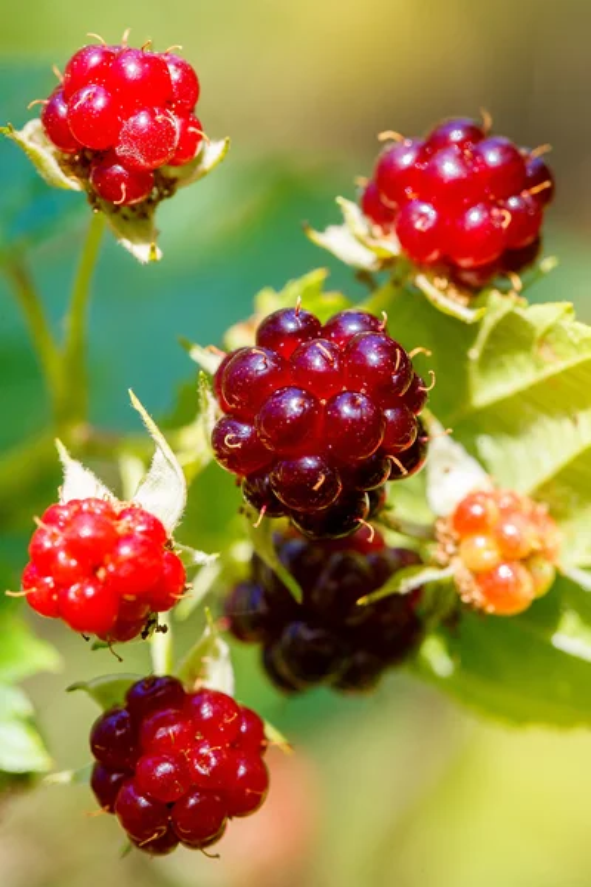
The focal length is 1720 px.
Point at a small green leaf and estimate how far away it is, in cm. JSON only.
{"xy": [268, 550], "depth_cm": 12.3}
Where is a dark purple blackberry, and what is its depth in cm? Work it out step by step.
Position in the image: (315, 416)
Opposite edges: (291, 519), (347, 312)
Size in pixels = sqrt((347 - 291)^2 + (519 - 312)^2) = 214 px
Real size ≈ 1.4 cm
Distance from the camera = focal length * real size / size in pixels = 1720 * 1.4 / 214 = 11.3 cm
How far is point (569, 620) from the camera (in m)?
0.139
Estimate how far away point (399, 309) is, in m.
0.137
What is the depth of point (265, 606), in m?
0.138
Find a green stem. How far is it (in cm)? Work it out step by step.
Position in the image: (80, 328)
Opposite edges: (70, 422), (93, 213)
Size in pixels = sqrt((93 - 70)^2 + (422 - 213)^2) = 210 px
Real size ≈ 1.8 cm
Distance from the camera = focal length * real size / size in pixels = 1720 * 1.8 / 210 = 14.7 cm
